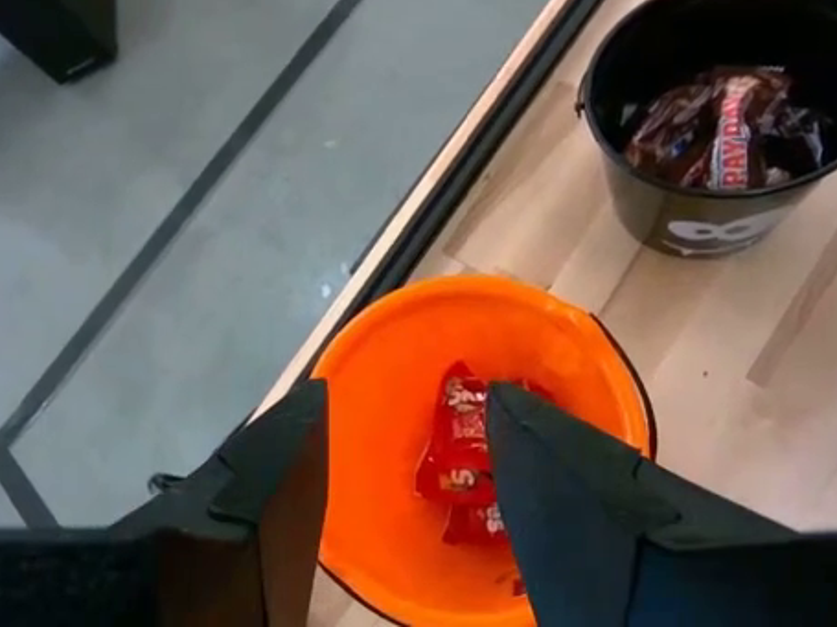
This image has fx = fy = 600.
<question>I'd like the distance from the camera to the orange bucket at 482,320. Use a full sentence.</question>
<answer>The camera sees the orange bucket at 482,320 at a depth of 32.2 cm.</answer>
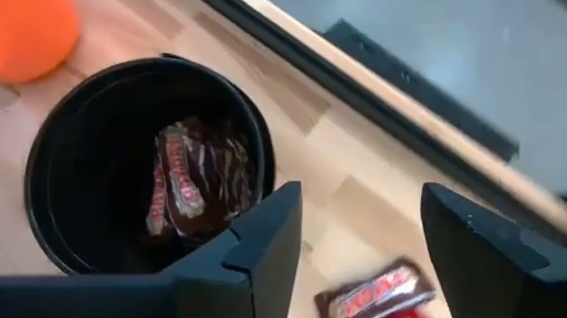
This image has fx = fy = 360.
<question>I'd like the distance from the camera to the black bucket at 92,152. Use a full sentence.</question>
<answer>The camera sees the black bucket at a depth of 25.7 cm.</answer>
